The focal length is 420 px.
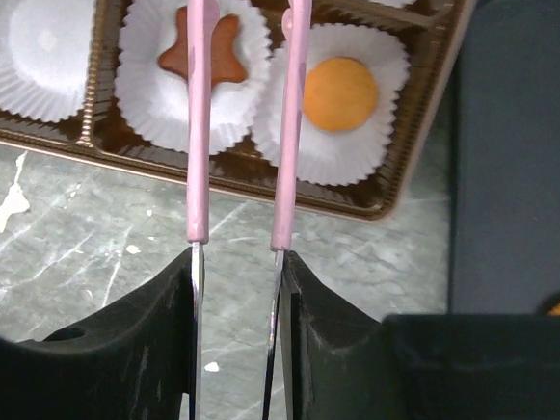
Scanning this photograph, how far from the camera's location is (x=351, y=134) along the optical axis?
25.0 centimetres

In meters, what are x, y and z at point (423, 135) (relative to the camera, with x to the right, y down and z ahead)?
(0.068, -0.036, 0.202)

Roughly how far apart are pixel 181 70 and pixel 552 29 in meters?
0.213

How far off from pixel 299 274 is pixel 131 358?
0.060m

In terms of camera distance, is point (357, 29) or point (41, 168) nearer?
point (357, 29)

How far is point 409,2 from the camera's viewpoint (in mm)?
217

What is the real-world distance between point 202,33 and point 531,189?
24.2 cm

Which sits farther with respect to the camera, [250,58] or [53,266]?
[53,266]

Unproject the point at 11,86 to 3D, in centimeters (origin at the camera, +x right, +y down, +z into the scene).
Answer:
(-14.9, -6.9, 22.2)

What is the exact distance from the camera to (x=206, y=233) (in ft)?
0.408

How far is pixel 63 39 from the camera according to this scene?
22.6 cm

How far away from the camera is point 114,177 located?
257 millimetres

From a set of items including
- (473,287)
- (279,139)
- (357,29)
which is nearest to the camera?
(357,29)

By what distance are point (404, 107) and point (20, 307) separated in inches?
11.06

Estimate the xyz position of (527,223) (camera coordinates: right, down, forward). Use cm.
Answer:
(16.4, 0.9, 28.4)

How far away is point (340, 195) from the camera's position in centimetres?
23.2

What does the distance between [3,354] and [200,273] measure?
0.102 metres

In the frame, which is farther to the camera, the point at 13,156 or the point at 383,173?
the point at 13,156

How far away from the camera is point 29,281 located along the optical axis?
0.907ft

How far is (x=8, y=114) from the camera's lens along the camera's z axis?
0.218 meters

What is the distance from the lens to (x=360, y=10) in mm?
200

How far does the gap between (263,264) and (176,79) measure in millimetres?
130

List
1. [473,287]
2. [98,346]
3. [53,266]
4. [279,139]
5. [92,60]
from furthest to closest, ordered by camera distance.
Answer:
[473,287], [53,266], [279,139], [92,60], [98,346]
